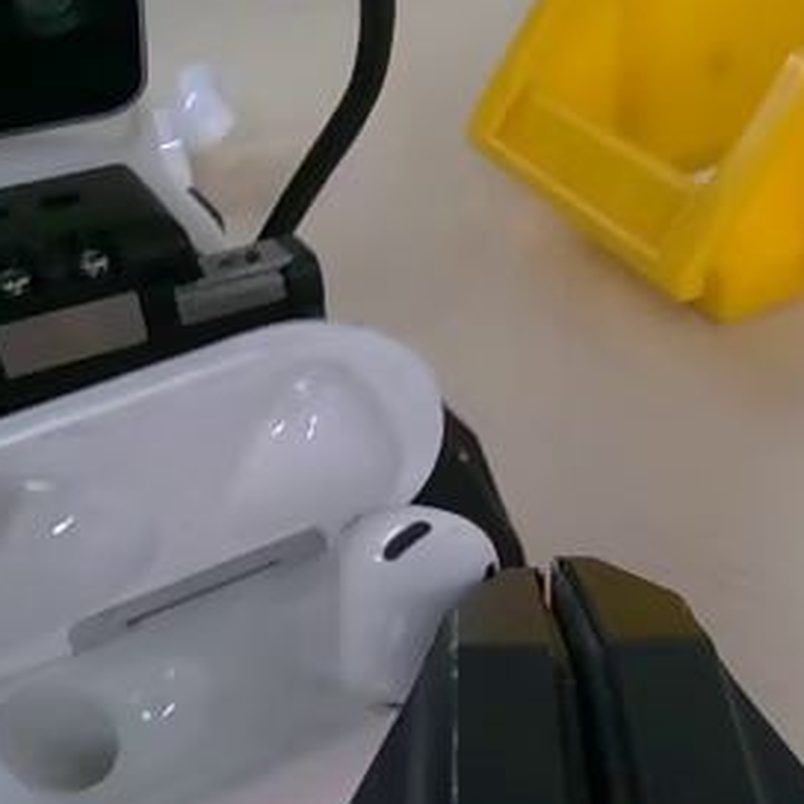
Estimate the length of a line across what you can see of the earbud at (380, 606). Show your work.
Real span ~ 1.8 cm
Edge pixels: (341, 664), (444, 512)
Span in pixels = sqrt((444 - 341)**2 + (664 - 512)**2) = 184 px
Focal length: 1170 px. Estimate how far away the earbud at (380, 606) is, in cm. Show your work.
Depth = focal length * real span / span in pixels = 1170 * 1.8 / 184 = 11.4 cm
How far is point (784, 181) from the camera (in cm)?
30.4
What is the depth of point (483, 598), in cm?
9.0
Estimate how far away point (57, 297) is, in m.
0.15
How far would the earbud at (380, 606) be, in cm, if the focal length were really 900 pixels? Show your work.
Depth = focal length * real span / span in pixels = 900 * 1.8 / 184 = 8.8 cm
